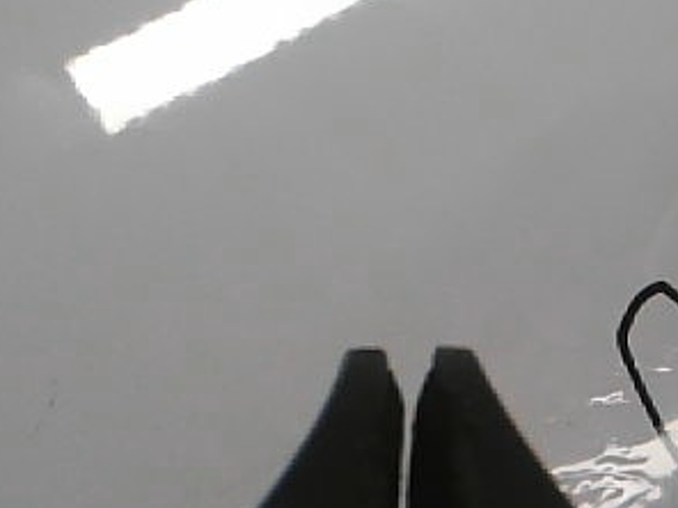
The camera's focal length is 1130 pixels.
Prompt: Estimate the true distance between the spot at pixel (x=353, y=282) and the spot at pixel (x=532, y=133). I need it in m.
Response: It's about 0.078 meters.

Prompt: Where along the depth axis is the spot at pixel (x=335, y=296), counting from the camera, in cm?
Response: Roughly 35.0 centimeters.

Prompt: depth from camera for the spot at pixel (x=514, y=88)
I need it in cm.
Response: Around 37.3 centimeters.

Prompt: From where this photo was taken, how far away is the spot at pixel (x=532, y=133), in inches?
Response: About 14.5 inches from the camera.

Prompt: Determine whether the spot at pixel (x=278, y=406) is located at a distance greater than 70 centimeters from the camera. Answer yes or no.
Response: no

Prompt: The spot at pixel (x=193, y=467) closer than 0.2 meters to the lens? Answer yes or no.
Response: no

